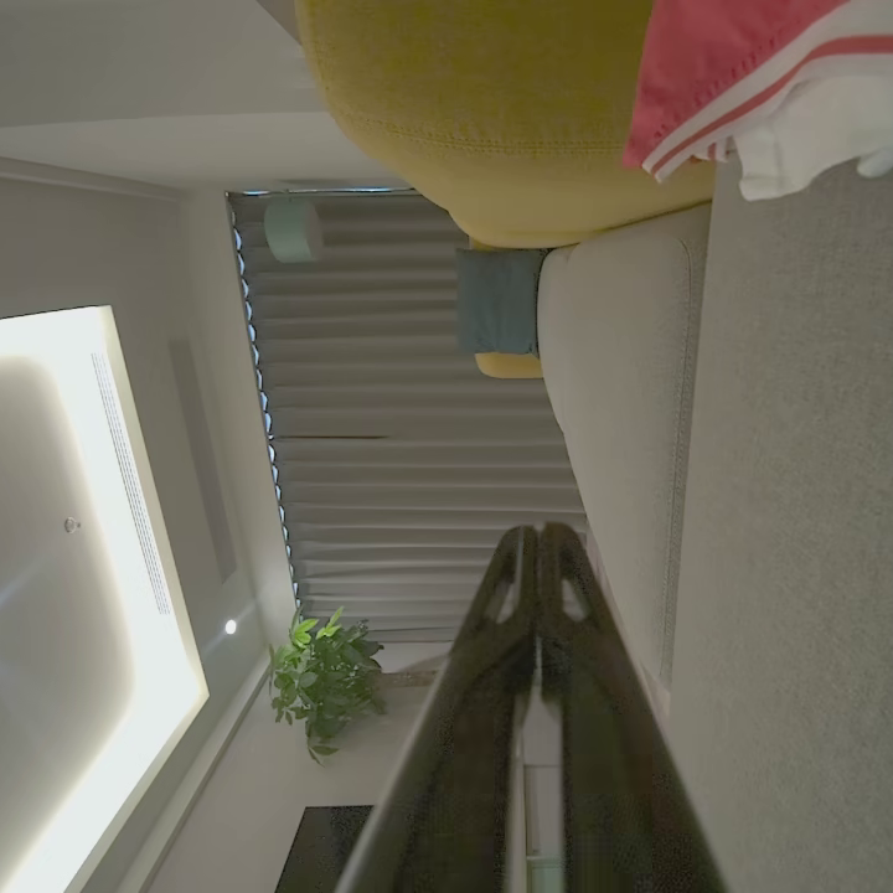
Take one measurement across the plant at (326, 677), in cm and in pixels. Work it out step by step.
Physical size ≈ 74.1 cm
Edges: (276, 719), (369, 641)
Size in the image = √((369 − 276)² + (719 − 641)²) = 121 px
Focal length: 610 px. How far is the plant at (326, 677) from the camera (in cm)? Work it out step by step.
Distance = focal length × physical size / size in the image = 610 × 74.1 / 121 = 373.6 cm
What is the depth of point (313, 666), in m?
3.589
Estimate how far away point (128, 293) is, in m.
3.018
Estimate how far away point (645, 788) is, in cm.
6.0
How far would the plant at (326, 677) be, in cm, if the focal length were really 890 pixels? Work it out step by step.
Distance = focal length × physical size / size in the image = 890 × 74.1 / 121 = 545.0 cm
